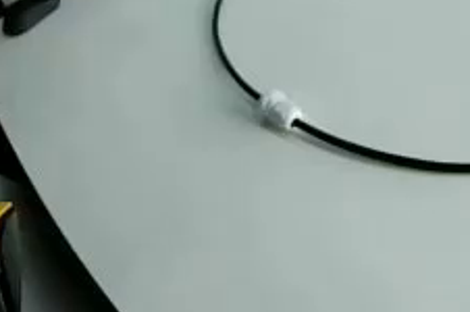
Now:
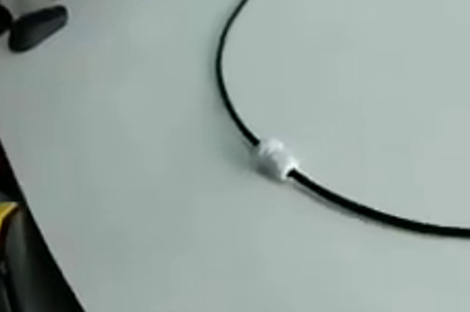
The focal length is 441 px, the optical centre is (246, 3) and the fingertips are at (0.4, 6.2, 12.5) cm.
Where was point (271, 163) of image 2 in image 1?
[274, 114]
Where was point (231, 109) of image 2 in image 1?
[231, 68]
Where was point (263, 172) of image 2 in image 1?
[267, 125]
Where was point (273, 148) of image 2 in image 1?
[275, 100]
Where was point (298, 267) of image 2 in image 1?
[307, 212]
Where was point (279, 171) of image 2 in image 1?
[283, 122]
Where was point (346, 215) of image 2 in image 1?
[351, 160]
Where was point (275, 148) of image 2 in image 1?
[278, 100]
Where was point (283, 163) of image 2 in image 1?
[287, 113]
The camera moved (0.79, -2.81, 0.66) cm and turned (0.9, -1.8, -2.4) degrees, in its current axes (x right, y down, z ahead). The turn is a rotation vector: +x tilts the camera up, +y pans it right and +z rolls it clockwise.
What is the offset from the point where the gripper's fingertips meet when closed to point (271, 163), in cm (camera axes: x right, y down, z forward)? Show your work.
Match in image 1: (274, 114)
Lens distortion: too large to triangulate
Estimated depth ≈ 29.7 cm
Right of the camera ≈ 1.7 cm
Down from the camera ≈ 11.3 cm
Offset = (right, down, depth) − fingertips = (1.7, 11.3, 29.7) − (0.4, 6.2, 12.5) = (1.3, 5.1, 17.2) cm
Would closing now pinch that exact spot? no
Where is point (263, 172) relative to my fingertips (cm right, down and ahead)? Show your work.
Match in image 1: (267, 125)
Lens distortion: too large to triangulate
Estimated depth ≈ 30.5 cm
Right of the camera ≈ 1.2 cm
Down from the camera ≈ 12.3 cm
Offset = (right, down, depth) − fingertips = (1.2, 12.3, 30.5) − (0.4, 6.2, 12.5) = (0.8, 6.1, 18.0) cm
Would closing now pinch that exact spot? no
